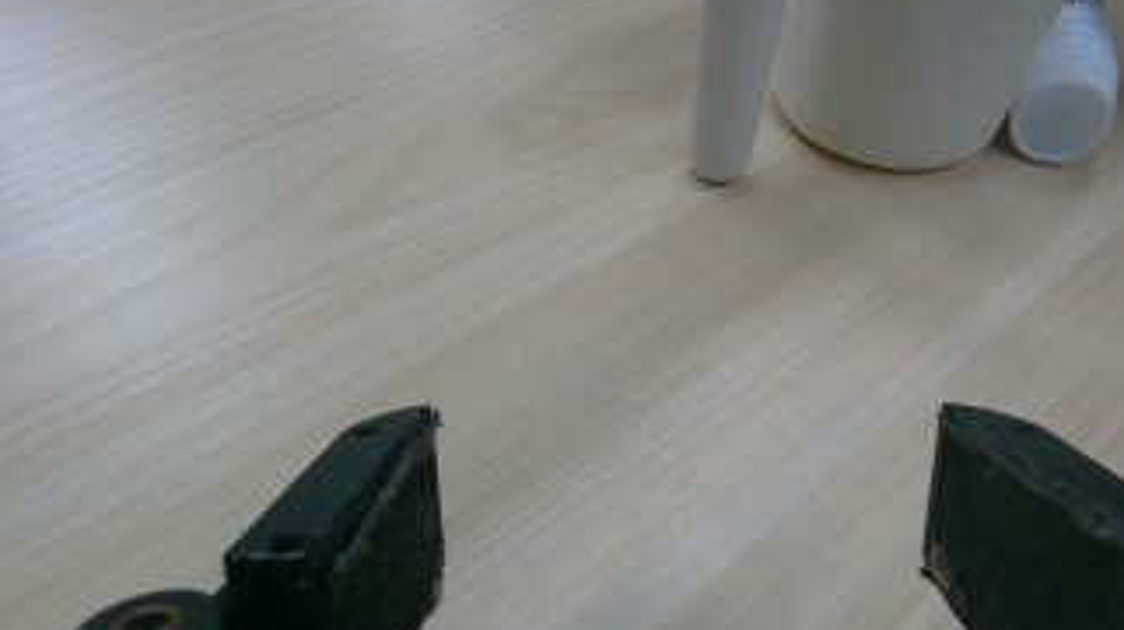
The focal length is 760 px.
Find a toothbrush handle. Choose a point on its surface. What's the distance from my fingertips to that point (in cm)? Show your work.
Where the fingertips would meet: at (691, 449), depth ≈ 11.4 cm
Toothbrush handle: at (737, 68), depth ≈ 18.6 cm
Ahead = object depth − fingertip depth = 18.6 − 11.4 = 7.2 cm
Right of the fingertips ≈ 1.7 cm
Down from the fingertips ≈ -8.9 cm
Distance = √(ahead² + right² + down²) = √(7.2² + 1.7² + (-8.9)²) = 11.6 cm
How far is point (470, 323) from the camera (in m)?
0.18
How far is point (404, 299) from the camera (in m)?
0.18
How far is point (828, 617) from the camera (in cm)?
14.2
